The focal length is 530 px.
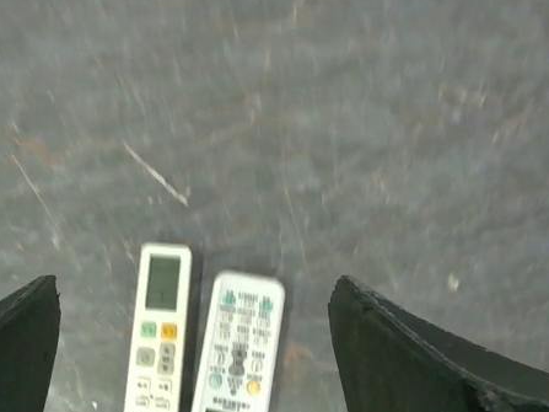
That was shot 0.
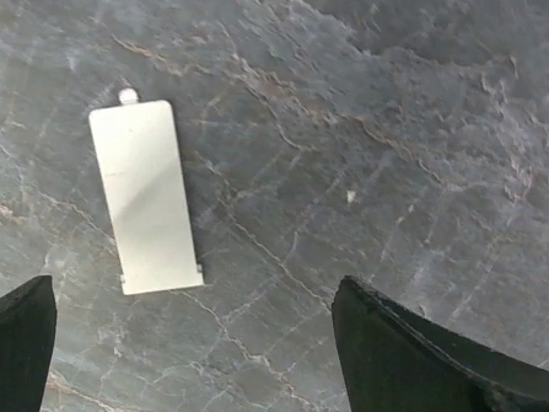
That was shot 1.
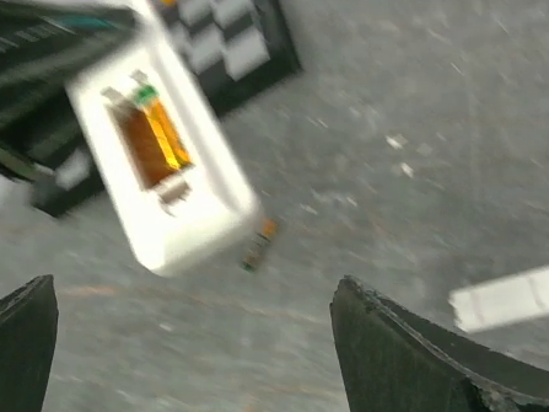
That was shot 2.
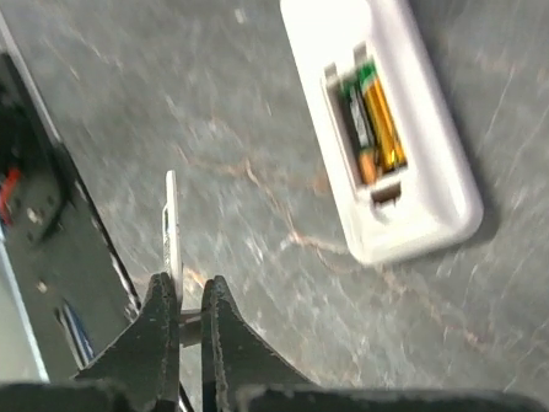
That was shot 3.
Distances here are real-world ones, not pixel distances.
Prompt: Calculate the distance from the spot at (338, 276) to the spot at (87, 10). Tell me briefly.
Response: Straight line: 0.284 m.

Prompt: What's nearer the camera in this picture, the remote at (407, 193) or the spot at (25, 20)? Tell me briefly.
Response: The remote at (407, 193) is closest.

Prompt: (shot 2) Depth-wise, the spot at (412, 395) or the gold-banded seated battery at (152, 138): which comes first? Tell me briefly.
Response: I'd say the spot at (412, 395).

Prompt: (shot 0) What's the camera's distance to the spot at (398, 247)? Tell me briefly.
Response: Roughly 0.401 m from the viewpoint.

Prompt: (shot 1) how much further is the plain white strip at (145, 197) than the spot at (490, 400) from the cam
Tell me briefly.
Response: The plain white strip at (145, 197) is 0.087 m farther back.

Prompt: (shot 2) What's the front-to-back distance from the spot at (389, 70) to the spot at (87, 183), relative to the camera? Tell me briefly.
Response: by 0.099 m

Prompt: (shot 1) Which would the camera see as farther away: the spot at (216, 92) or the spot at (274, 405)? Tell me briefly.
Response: The spot at (274, 405) is the farther one.

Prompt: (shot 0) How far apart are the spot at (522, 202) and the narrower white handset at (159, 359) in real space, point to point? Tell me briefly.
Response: About 0.289 m, straight-line.

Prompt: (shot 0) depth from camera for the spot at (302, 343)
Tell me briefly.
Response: 0.374 m from the camera.

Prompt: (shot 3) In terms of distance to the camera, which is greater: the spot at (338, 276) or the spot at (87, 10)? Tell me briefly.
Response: The farther one is the spot at (87, 10).

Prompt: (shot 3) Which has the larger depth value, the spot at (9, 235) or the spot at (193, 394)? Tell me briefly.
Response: The spot at (9, 235) is farther.

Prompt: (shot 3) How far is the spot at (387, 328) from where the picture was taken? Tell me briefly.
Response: I'd estimate 0.215 m.

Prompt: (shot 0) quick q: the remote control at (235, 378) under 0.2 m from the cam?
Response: no

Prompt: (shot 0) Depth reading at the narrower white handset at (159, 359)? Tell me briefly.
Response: Maybe 0.341 m.

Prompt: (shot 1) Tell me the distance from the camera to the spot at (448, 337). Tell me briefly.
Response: The camera is 0.104 m from the spot at (448, 337).

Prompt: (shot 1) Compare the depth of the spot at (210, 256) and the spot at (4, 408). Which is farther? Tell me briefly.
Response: It's the spot at (210, 256).

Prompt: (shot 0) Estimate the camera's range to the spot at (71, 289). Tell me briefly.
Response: Approximately 0.368 m.

